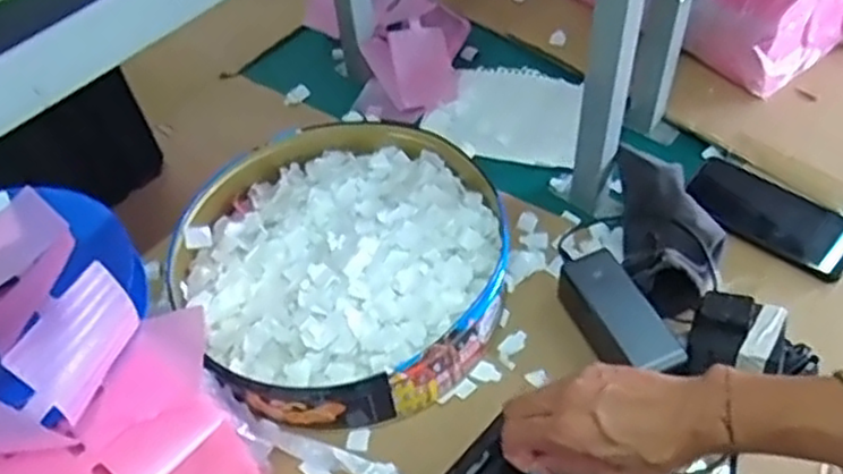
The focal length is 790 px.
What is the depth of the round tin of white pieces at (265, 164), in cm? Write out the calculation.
Opposite edges: (166, 273), (505, 273)
Real span ~ 31.8 cm
Span in pixels = 505 - 166 = 339 px
Depth = focal length * real span / span in pixels = 790 * 31.8 / 339 = 74.1 cm
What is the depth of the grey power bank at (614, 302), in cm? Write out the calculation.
Opposite edges: (575, 259), (661, 371)
Real span ~ 12.4 cm
Span in pixels = sqrt((661 - 575)**2 + (371 - 259)**2) = 141 px
Depth = focal length * real span / span in pixels = 790 * 12.4 / 141 = 69.5 cm
